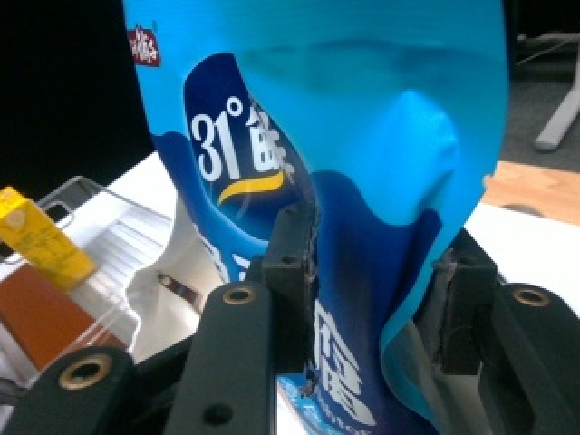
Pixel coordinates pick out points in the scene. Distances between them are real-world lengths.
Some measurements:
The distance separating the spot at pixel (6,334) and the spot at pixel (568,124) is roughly 1550 millimeters.
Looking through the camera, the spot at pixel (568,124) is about 1259 millimeters away.
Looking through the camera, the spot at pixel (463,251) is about 80 millimeters away.
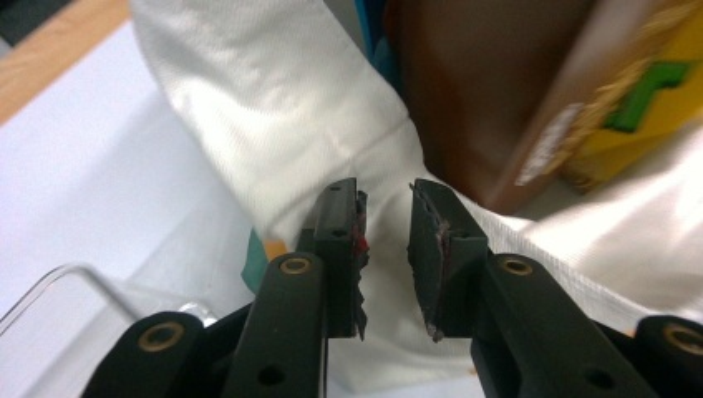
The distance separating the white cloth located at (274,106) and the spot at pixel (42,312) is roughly 188 millimeters.
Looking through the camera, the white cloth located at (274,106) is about 93 millimeters away.
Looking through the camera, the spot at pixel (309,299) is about 61 millimeters away.
